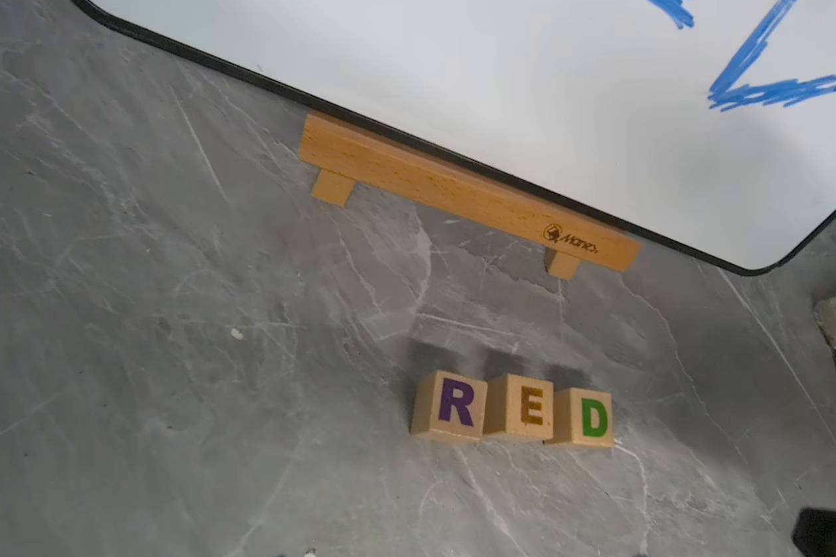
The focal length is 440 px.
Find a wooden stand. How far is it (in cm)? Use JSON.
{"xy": [353, 154], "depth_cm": 20.3}
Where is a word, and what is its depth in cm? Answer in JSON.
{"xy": [511, 407], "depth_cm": 23.3}
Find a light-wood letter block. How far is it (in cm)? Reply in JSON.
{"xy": [450, 402], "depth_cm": 21.9}
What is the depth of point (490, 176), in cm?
23.9
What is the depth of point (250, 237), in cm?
23.0
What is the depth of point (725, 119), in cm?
23.2
